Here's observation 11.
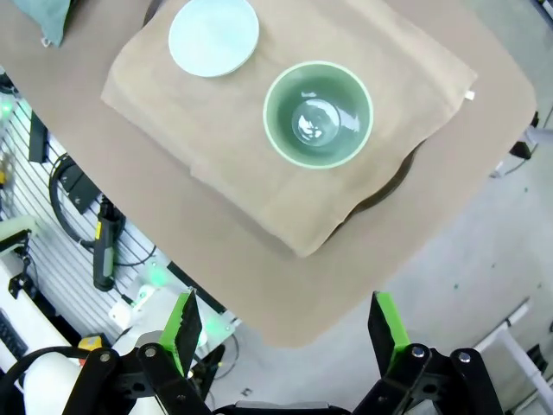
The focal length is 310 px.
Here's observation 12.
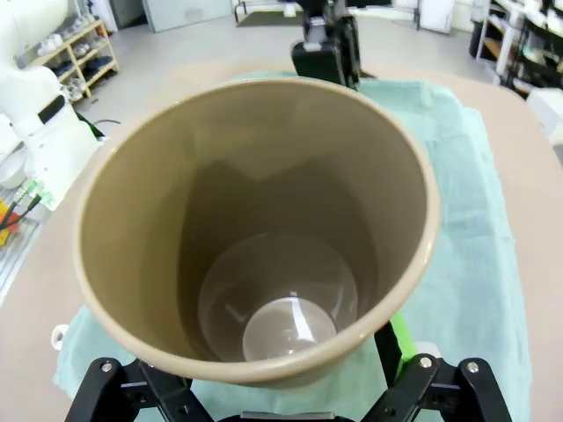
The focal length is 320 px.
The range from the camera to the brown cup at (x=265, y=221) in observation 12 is 15.1 cm.
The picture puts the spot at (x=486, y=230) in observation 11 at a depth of 125.7 cm.
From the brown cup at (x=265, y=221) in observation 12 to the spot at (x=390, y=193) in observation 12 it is 6.7 cm.
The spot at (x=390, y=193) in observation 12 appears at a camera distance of 10.2 cm.
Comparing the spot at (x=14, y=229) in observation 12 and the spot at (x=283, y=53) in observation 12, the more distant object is the spot at (x=283, y=53) in observation 12.
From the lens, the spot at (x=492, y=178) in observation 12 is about 28.0 cm away.
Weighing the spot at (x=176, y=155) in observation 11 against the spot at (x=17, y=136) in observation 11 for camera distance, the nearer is the spot at (x=176, y=155) in observation 11.
